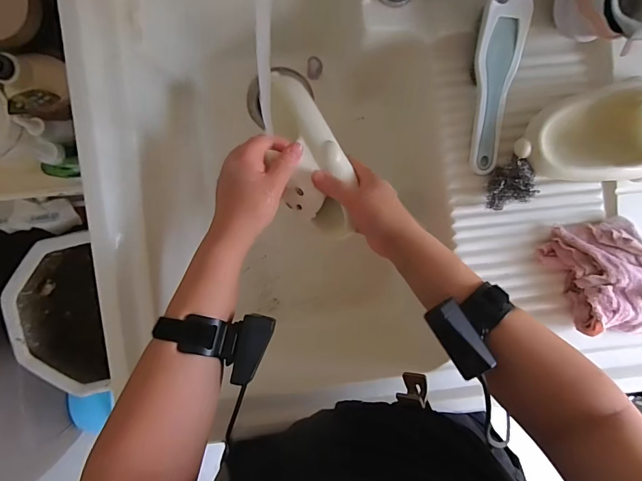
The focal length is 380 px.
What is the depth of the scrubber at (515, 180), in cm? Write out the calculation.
Edges: (512, 156), (512, 203)
Physical span ≈ 5.5 cm
Span in the image = 203 - 156 = 47 px
Distance from the camera = focal length * physical span / span in the image = 380 * 5.5 / 47 = 44.5 cm
